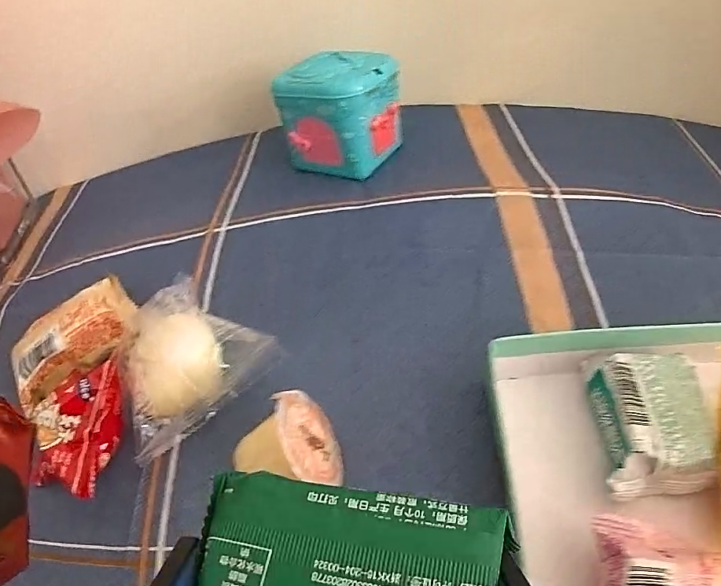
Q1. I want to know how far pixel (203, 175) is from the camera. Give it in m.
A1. 0.407 m from the camera.

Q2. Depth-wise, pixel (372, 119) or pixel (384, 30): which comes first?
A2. Should be pixel (372, 119).

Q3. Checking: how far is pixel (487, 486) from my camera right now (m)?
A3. Roughly 0.193 m.

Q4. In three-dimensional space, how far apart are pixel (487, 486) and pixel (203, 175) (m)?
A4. roughly 0.345 m

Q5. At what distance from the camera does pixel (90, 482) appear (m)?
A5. Its depth is about 0.185 m.

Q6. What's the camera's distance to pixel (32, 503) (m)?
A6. Roughly 0.210 m.

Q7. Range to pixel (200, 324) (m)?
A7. The camera is 0.220 m from pixel (200, 324).

